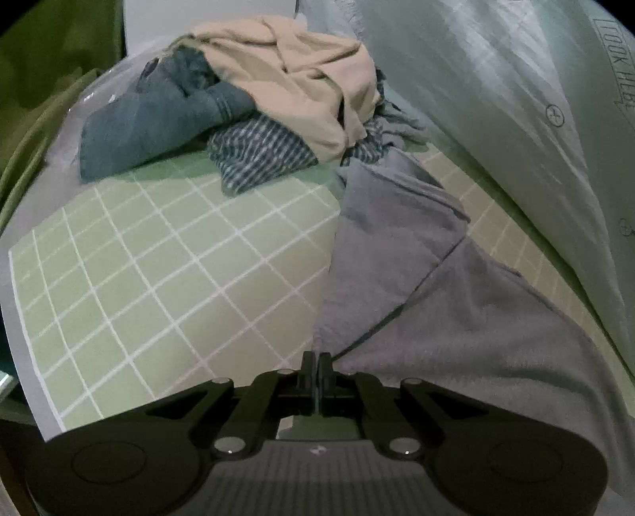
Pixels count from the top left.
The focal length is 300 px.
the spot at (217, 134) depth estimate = 27 cm
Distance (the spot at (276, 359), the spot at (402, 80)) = 49 cm
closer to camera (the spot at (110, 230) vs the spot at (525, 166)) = the spot at (110, 230)
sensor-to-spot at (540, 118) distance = 25 cm
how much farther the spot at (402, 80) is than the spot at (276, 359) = 19 cm
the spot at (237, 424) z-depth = 7 cm
